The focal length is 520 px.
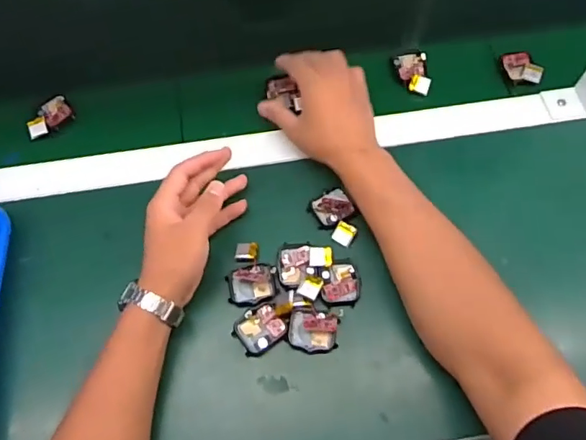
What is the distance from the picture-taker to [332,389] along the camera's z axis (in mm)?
461

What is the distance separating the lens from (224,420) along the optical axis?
0.45 metres

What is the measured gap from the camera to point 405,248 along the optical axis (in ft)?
1.47

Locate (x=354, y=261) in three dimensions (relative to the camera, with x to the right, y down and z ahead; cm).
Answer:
(6.0, 4.0, 50.1)

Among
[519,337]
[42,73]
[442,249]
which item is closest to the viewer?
[519,337]

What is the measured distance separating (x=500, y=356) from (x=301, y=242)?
0.21 metres

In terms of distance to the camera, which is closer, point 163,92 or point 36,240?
point 36,240

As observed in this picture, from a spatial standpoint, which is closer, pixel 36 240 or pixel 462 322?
pixel 462 322

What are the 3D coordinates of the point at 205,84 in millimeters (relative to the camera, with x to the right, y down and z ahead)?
(-101, -156, 595)

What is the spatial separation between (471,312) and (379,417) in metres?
0.13

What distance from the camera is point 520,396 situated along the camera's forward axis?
0.39 metres

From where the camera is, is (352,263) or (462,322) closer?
(462,322)

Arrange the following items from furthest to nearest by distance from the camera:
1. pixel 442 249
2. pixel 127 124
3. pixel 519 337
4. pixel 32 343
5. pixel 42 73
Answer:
pixel 42 73, pixel 127 124, pixel 32 343, pixel 442 249, pixel 519 337

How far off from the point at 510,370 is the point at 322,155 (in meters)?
0.25

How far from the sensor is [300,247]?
502 millimetres

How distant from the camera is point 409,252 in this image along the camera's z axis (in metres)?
0.45

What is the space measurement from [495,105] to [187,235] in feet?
1.28

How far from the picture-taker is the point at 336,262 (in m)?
0.50

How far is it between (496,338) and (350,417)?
0.471ft

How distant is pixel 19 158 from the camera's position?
0.56 metres

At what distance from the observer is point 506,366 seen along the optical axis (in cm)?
39.3

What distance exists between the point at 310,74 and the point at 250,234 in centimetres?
16.9

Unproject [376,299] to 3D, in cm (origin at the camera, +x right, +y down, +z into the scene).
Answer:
(7.9, 7.5, 48.6)
